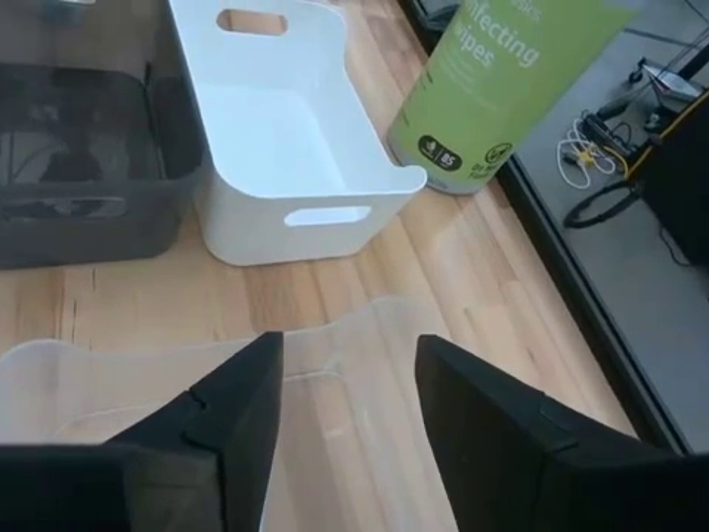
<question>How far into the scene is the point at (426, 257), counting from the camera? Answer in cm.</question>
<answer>39 centimetres</answer>
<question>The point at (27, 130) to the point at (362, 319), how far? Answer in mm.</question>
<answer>262 millimetres</answer>
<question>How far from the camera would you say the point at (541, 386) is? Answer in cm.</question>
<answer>36 centimetres</answer>
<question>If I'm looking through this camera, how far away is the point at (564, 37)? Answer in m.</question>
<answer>0.32 metres</answer>
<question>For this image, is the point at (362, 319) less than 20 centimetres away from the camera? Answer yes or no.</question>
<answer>no</answer>
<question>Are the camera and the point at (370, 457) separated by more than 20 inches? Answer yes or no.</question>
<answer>no</answer>
